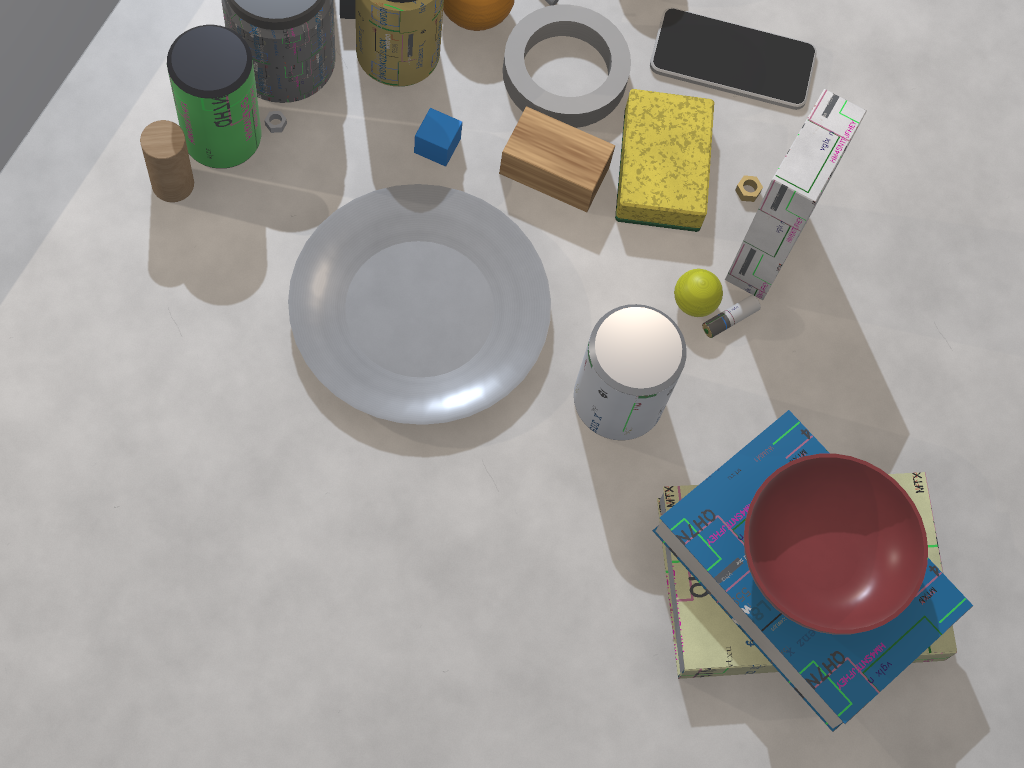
- the camera and the block seen at (556, 159) less than 3 metres apart?
1: No 2: Yes
- 2
- the camera and the can seen at (629, 371) less than 2.8 metres apart?
1: No 2: Yes
- 2
- the camera and the sponge seen at (665, 160) less than 3 metres apart?
1: No 2: Yes
- 2
- the camera and the nut seen at (750, 182) less than 2.2 metres apart?
1: No 2: Yes
- 2
- the camera and the spot at pixel (359, 293) less than 3.1 metres apart?
1: Yes 2: No
- 1
- the camera and the spot at pixel (800, 218) less than 0.7 metres apart?
1: No 2: Yes
- 1
- What distance separates the spot at pixel (154, 678) from the camera?
1: 2.24 metres 2: 4.03 metres 3: 1.24 metres 4: 0.69 metres
- 3
- For this image, determine the depth of the spot at pixel (430, 466).
1: 1.32 metres 2: 0.59 metres 3: 0.40 metres 4: 0.88 metres
- 1
